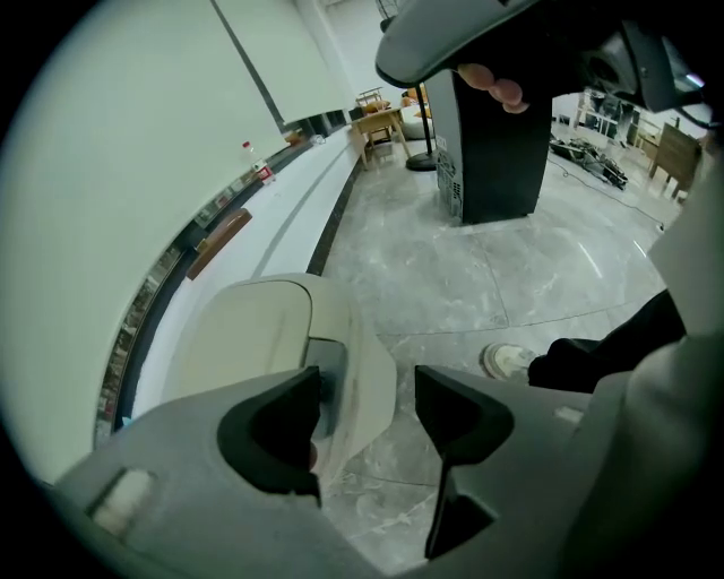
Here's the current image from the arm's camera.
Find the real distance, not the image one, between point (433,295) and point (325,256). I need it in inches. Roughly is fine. About 21 in
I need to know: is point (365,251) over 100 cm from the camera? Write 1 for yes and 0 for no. 0
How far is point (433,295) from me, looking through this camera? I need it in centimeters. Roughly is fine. About 54 cm
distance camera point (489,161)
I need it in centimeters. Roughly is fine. About 43 cm
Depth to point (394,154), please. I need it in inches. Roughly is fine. About 62 in
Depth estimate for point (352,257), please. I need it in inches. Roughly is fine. About 30 in
